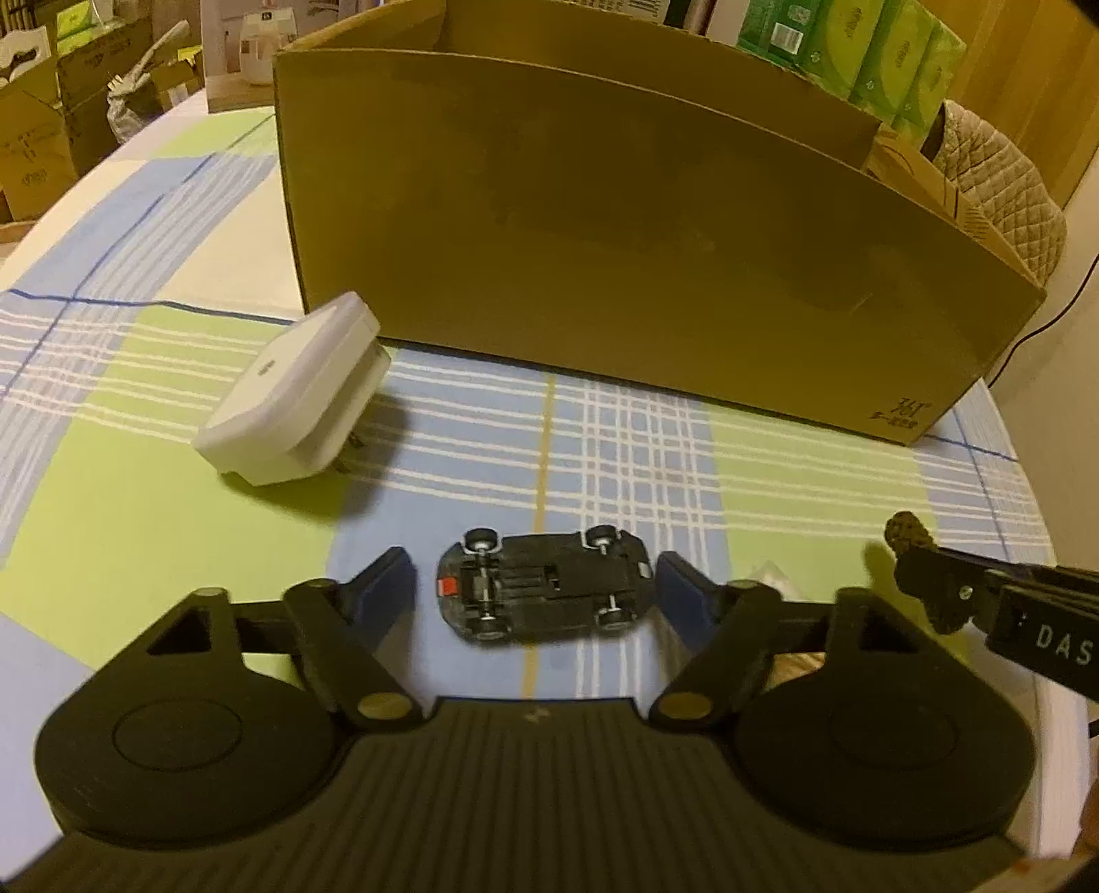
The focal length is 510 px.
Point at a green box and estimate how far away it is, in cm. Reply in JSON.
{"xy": [837, 44], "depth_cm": 28.2}
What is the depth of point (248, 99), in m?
0.344
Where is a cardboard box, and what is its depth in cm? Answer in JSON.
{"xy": [536, 181], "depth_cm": 14.9}
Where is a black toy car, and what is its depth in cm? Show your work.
Pixel: (540, 584)
Edge pixels: (544, 534), (547, 636)
Span in the image = √((547 − 544)² + (636 − 534)²) = 102 px
Physical span ≈ 3.1 cm
Depth = focal length × physical span ÷ span in the image = 510 × 3.1 ÷ 102 = 15.5 cm
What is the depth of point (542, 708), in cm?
6.0
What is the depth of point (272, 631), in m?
0.086
